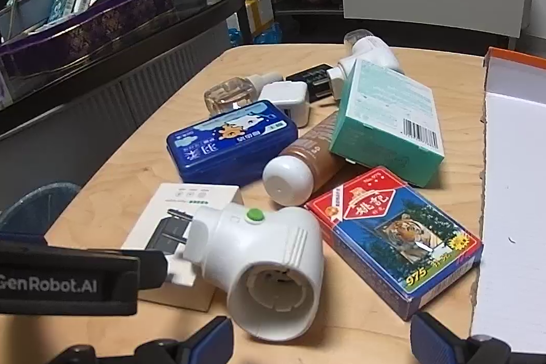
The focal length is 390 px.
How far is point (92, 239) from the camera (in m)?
0.250
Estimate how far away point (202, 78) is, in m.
0.431
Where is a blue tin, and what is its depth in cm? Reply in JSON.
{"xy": [229, 149], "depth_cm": 25.5}
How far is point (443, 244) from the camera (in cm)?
19.9
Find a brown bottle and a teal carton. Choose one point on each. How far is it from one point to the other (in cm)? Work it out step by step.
Brown bottle: pixel (306, 165), depth ≈ 23.7 cm
Teal carton: pixel (386, 123), depth ≈ 23.8 cm
Gap across the image ≈ 5.8 cm
Depth gap = 23.8 - 23.7 = 0.1 cm
Straight-line distance = √(gap across the image² + depth gap²) = √(5.8² + 0.1²) = 5.8 cm
